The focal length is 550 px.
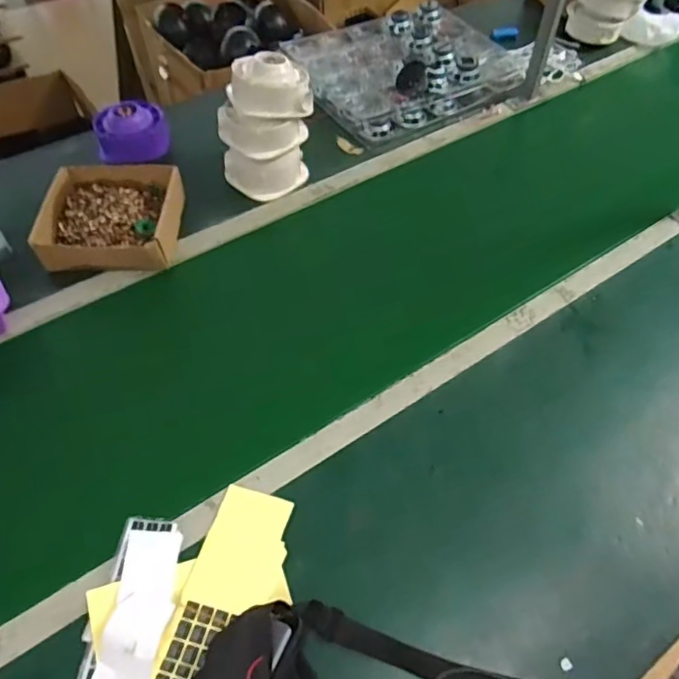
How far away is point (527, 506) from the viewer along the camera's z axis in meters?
0.69

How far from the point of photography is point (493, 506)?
69.4 cm

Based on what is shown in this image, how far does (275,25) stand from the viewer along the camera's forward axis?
1.66m

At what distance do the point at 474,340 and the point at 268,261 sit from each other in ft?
1.71

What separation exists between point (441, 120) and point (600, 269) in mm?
489

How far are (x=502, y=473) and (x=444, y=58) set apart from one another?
37.91 inches

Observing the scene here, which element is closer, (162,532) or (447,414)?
(162,532)

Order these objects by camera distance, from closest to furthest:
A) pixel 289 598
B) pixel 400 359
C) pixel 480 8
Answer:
pixel 289 598
pixel 400 359
pixel 480 8

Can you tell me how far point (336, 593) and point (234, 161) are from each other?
0.76 m

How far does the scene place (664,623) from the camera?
60.2 cm

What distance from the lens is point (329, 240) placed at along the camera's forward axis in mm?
1168

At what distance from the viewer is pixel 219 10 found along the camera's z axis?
5.252ft

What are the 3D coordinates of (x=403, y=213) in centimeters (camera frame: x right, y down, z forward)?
(13.2, -25.9, 113.9)

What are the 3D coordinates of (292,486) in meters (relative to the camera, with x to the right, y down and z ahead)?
(-0.059, 0.187, 0.697)

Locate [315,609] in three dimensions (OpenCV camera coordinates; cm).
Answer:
(-2.7, 29.8, 60.2)

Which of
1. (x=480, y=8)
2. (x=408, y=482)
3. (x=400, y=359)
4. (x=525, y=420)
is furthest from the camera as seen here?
(x=480, y=8)

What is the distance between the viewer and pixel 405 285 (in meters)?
1.22

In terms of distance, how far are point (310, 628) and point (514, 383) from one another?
436 millimetres

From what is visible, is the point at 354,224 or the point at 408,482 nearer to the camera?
the point at 408,482

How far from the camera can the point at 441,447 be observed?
2.412ft

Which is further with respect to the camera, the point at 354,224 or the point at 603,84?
the point at 603,84

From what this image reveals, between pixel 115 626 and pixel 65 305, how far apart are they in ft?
1.65

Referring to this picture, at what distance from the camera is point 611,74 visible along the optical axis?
1324mm
